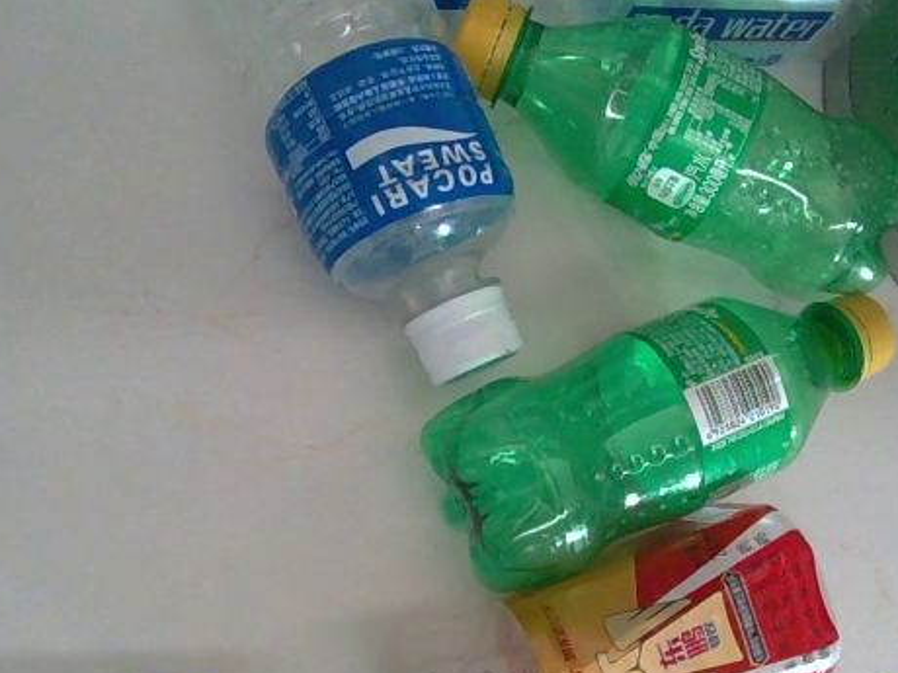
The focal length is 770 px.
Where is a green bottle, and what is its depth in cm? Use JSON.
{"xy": [693, 404], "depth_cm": 21.3}
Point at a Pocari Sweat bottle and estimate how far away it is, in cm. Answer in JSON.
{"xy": [381, 143], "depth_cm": 19.8}
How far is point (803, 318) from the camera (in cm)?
25.4
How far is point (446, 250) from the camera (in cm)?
21.5
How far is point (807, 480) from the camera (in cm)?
29.0
